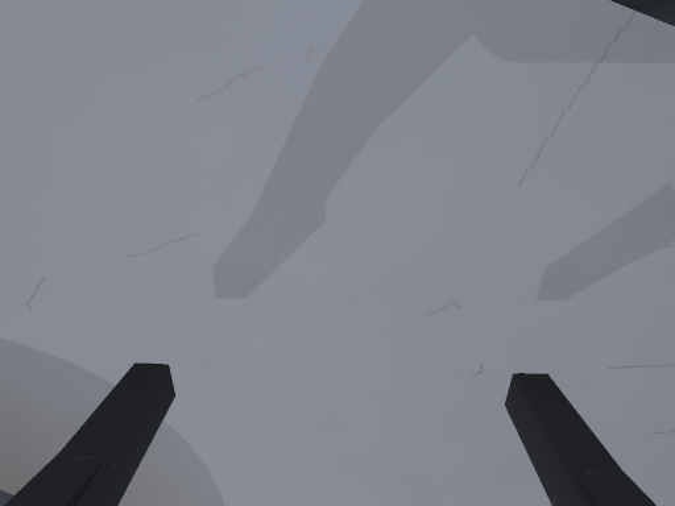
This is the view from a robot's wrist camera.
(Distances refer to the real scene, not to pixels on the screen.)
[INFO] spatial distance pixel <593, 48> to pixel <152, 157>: 10.8 centimetres
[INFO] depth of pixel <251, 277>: 11.3 centimetres
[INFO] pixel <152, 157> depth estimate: 9.8 centimetres
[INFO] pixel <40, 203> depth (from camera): 10.3 centimetres
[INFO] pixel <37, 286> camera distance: 11.4 centimetres
